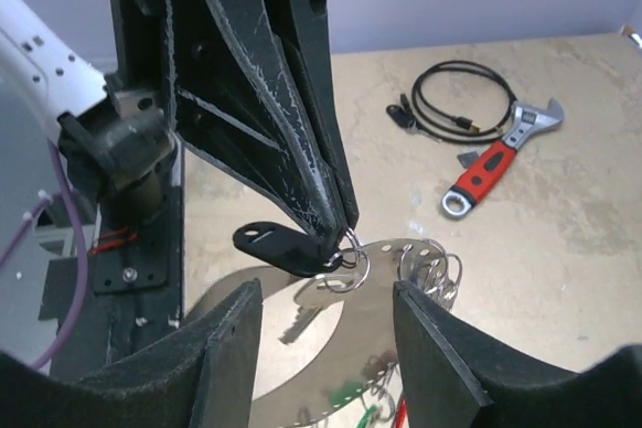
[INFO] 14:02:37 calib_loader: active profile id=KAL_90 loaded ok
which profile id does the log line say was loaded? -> The loaded profile id is KAL_90.
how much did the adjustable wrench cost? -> can't tell from the photo
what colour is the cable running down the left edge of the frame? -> purple
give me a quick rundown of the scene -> A robot's black gripper is holding a ring with a key and a black tag over a light tabletop. Below it is a curved metal plate with more rings hanging at its edge, and an adjustable wrench and a coiled black cable lie further back. Part of a robot arm or similar hardware shows on the left, with two dark fingers at the bottom of the frame.
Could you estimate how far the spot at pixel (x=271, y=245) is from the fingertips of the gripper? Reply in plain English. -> Distance from the claw tips to the spot at pixel (x=271, y=245) is estimated at 4.4 cm.
